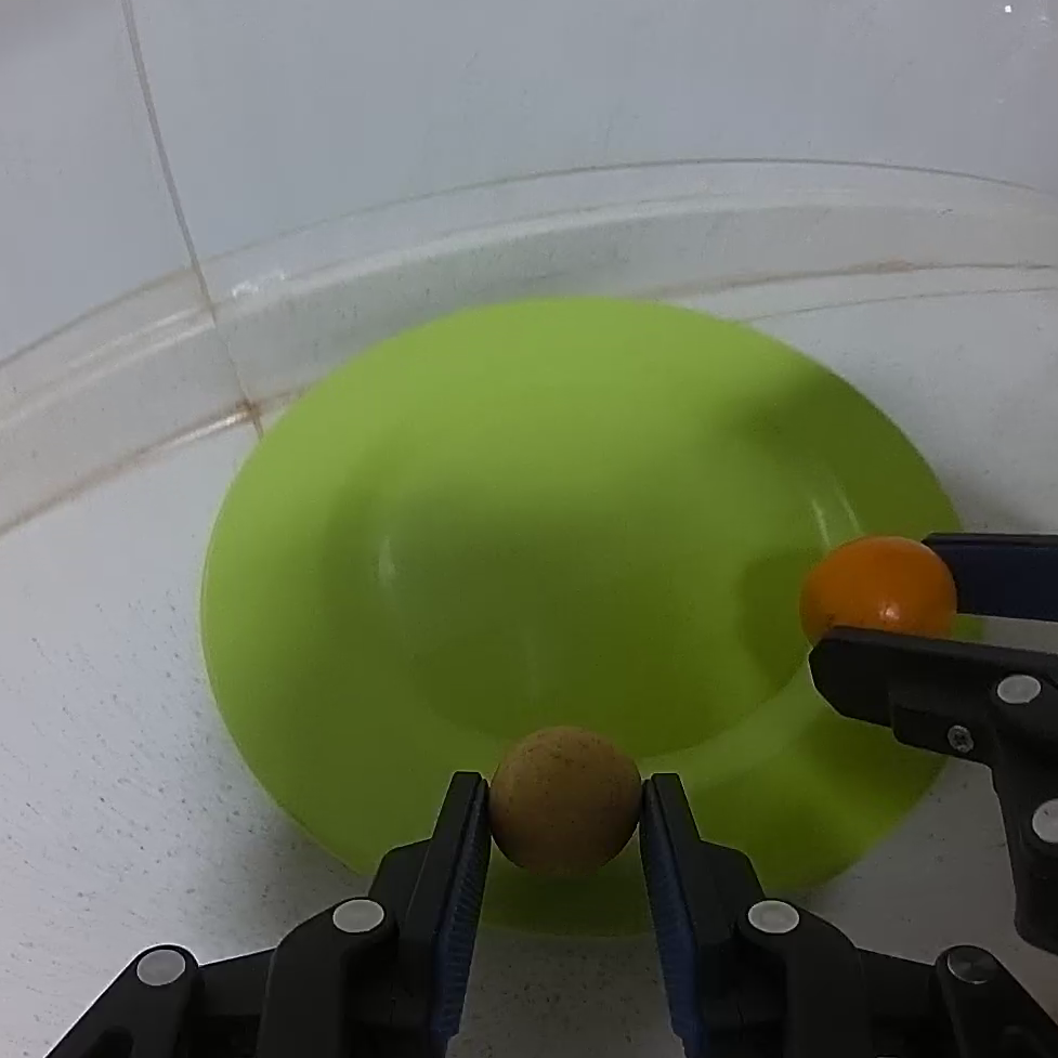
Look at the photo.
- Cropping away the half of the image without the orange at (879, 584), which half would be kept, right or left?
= right
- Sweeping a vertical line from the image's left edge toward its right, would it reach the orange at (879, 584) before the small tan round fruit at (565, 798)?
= no
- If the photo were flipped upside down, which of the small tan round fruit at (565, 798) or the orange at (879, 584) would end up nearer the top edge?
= the small tan round fruit
